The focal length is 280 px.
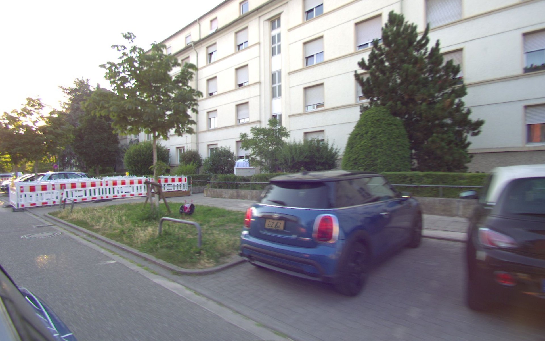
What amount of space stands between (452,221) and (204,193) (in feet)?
42.0

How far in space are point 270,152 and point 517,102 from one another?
1152cm

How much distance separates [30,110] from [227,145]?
47.7ft

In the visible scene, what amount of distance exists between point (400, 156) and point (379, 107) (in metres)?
2.17

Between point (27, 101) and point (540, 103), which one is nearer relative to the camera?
point (540, 103)

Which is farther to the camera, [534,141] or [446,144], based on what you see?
[534,141]

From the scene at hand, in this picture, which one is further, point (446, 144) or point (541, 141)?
point (541, 141)

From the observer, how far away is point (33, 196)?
14.5 m

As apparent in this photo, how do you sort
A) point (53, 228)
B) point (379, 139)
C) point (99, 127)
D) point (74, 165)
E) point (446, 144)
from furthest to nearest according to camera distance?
point (74, 165) > point (99, 127) > point (379, 139) > point (446, 144) > point (53, 228)

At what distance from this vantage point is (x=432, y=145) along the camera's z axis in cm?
996

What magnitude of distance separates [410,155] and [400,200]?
672 cm

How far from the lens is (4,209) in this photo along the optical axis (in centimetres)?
1221

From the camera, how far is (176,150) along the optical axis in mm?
29290

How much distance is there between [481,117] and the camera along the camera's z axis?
10.4 meters

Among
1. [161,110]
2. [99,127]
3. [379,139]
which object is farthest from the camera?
[99,127]

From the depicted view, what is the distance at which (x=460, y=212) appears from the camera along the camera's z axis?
752 cm

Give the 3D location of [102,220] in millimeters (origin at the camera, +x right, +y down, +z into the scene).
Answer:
(-4810, 1420, 8194)

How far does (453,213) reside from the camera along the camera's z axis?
7.73 meters

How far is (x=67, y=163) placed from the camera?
155ft

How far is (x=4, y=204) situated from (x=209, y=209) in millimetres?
12701

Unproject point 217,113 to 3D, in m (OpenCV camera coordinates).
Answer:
(-4.60, -4.90, 25.60)

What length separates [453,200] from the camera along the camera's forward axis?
7.70 m

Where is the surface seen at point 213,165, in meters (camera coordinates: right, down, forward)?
(-4.07, -0.26, 21.02)
